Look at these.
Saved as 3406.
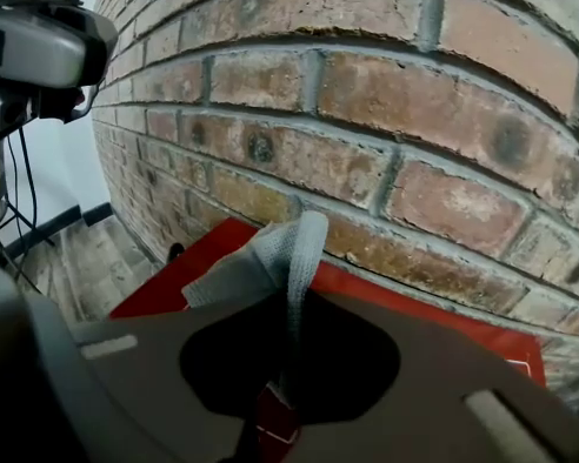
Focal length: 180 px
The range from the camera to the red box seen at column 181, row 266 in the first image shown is 13.1 cm.
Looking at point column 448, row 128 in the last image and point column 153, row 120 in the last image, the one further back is point column 153, row 120 in the last image.
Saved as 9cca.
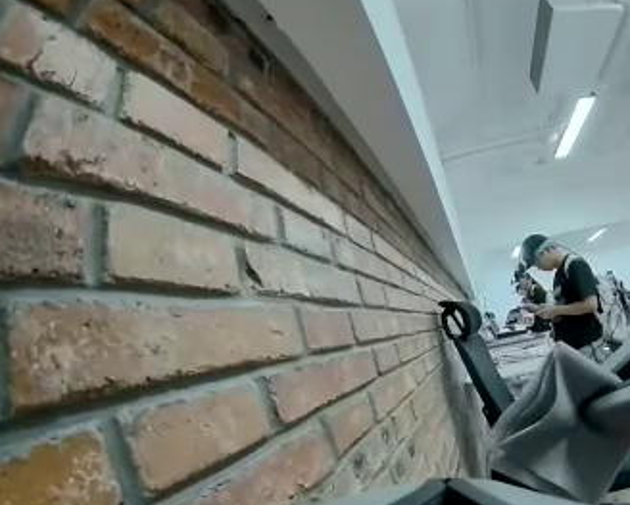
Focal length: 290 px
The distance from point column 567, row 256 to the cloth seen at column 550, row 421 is 162.7 cm.
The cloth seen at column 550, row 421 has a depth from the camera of 11.7 cm.
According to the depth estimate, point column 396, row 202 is 94.2 cm from the camera.
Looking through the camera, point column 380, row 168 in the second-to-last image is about 11.0 cm away.
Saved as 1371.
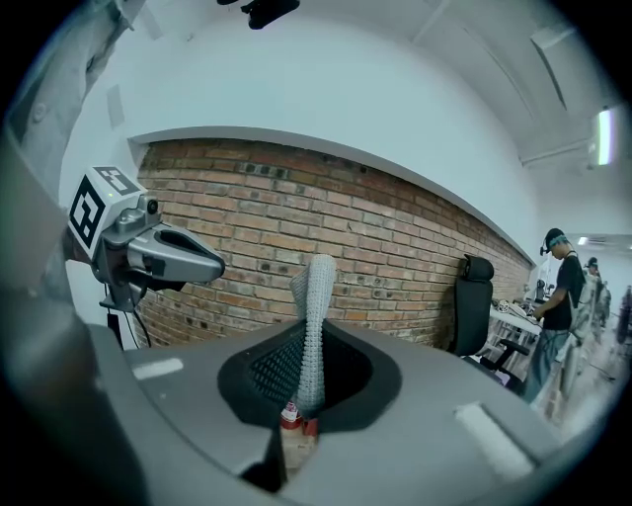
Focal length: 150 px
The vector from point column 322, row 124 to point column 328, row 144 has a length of 8.2 cm.
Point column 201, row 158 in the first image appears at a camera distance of 19.6 cm.
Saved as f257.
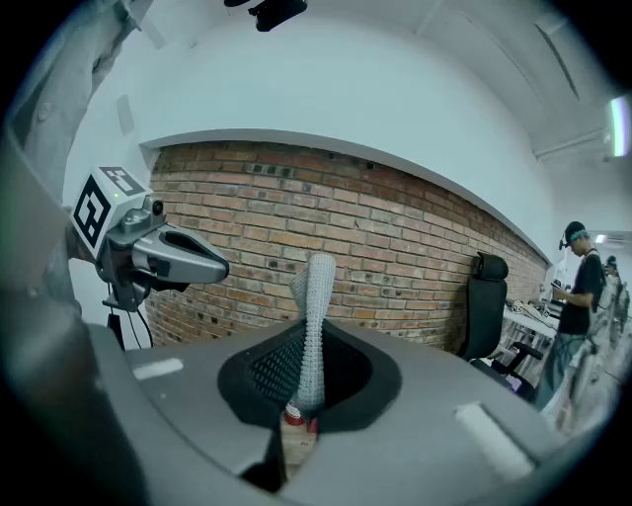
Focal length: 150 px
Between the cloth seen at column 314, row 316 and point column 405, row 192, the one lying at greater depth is point column 405, row 192.
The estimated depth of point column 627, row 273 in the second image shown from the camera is 294.9 cm.
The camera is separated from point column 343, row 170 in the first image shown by 12.4 cm.
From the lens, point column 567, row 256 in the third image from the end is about 120.9 cm away.
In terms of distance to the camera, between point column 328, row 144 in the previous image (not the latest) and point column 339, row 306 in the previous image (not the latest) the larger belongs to point column 339, row 306 in the previous image (not the latest).
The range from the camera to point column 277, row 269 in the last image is 65.0 cm.
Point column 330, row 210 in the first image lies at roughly 14.9 cm from the camera.
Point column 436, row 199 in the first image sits 10.0 cm from the camera.
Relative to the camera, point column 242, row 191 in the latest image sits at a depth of 62.2 cm.
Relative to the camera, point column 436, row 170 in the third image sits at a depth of 56.5 cm.
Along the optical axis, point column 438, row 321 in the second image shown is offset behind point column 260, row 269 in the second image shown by 76.1 cm.
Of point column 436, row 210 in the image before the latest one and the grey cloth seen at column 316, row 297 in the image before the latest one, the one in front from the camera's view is the grey cloth seen at column 316, row 297 in the image before the latest one.
